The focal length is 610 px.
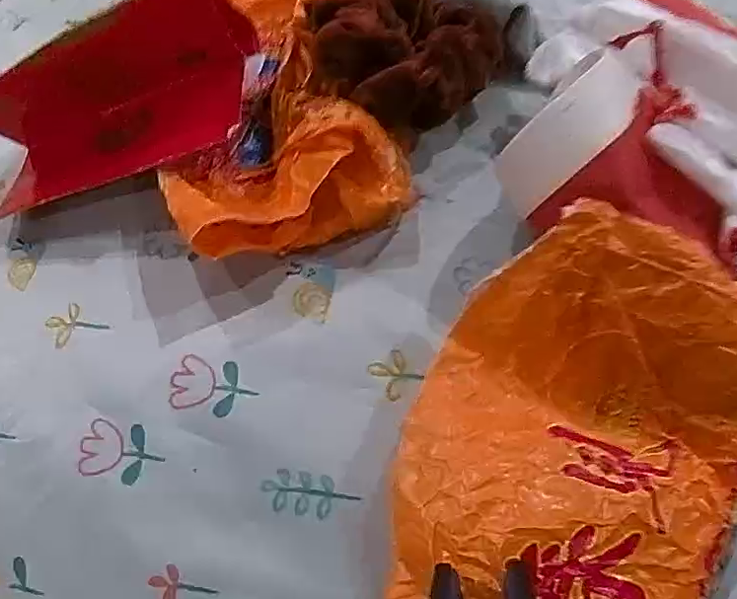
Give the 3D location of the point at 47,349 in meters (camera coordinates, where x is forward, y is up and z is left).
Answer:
(0.161, -0.010, 0.095)

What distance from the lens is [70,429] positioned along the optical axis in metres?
0.149

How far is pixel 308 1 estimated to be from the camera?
201 millimetres

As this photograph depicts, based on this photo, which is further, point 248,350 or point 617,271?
point 248,350

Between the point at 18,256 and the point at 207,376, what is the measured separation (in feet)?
0.277

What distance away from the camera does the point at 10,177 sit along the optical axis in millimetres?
196

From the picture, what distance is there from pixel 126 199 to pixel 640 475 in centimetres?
17.4

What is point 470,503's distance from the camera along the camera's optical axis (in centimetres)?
12.4

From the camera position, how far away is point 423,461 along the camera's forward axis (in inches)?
5.24

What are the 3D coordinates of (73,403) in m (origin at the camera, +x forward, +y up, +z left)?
(0.154, -0.024, 0.083)

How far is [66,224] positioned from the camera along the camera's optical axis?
7.26 inches

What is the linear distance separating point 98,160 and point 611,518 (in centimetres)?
18.3

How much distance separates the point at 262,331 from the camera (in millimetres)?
168

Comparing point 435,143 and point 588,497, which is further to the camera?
point 435,143

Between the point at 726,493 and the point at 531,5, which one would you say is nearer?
the point at 726,493

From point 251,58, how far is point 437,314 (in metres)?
0.108

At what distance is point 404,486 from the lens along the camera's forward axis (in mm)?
130
